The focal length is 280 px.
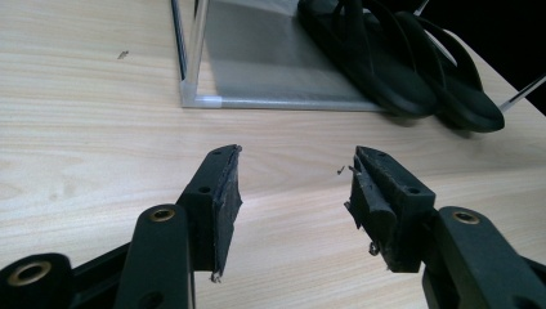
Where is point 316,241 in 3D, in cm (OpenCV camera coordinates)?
(3.2, 6.5, 21.1)

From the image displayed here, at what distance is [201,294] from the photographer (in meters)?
0.166

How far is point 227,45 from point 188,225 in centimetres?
29.5

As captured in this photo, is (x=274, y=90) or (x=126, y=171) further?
(x=274, y=90)

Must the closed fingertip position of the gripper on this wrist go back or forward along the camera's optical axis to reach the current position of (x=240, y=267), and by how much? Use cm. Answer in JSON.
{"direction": "forward", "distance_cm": 7.1}

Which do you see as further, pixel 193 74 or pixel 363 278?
pixel 193 74

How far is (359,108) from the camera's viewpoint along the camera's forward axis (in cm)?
32.8

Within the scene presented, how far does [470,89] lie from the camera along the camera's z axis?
39.1 centimetres

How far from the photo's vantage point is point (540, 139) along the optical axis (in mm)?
449

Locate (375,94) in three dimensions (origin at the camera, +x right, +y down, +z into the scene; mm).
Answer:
(119, -70, 323)

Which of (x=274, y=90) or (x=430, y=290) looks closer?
(x=430, y=290)

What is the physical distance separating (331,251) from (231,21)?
30.4 centimetres

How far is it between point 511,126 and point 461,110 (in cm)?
18.0

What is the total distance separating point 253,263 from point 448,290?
0.458ft

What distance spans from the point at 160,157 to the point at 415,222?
0.613 feet

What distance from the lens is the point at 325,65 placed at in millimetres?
363

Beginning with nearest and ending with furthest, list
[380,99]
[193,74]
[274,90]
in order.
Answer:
[193,74] → [274,90] → [380,99]

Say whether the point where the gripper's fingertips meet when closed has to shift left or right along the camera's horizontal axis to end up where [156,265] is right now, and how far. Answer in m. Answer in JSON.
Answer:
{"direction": "left", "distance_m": 0.033}

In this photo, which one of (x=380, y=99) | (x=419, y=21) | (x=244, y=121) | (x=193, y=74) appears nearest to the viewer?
(x=193, y=74)

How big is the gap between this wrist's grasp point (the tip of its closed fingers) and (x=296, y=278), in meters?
0.113

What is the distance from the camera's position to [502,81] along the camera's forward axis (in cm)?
55.8

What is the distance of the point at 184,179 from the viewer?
0.683ft

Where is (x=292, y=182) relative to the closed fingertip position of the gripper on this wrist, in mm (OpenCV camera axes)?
(7, 21, 127)

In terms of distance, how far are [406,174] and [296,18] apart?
0.403 m

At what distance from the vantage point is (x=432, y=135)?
0.354 meters

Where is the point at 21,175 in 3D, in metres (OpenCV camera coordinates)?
(-0.159, 0.013, 0.175)

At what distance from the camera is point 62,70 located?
0.234 m
